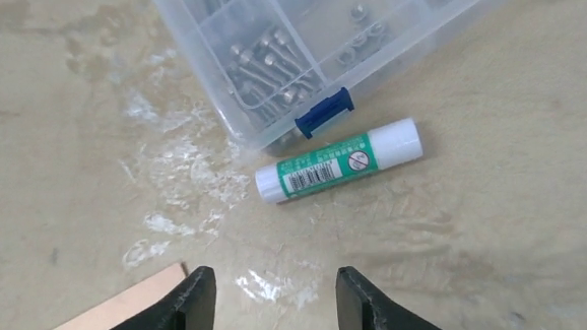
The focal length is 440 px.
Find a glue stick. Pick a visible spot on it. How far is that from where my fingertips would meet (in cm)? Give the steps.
Where the fingertips would meet: at (274, 307), depth ~ 14.8 cm
Glue stick: at (384, 147), depth ~ 20.5 cm
Forward = object depth - fingertip depth = 20.5 - 14.8 = 5.7 cm
Right of the fingertips ~ 5.0 cm
Down from the fingertips ~ -6.4 cm
Straight-line distance = sqrt(forward**2 + right**2 + down**2) = sqrt(5.7**2 + 5.0**2 + (-6.4)**2) = 9.9 cm
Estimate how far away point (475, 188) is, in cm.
21.0
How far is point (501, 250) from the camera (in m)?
0.20
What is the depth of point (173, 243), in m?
0.26
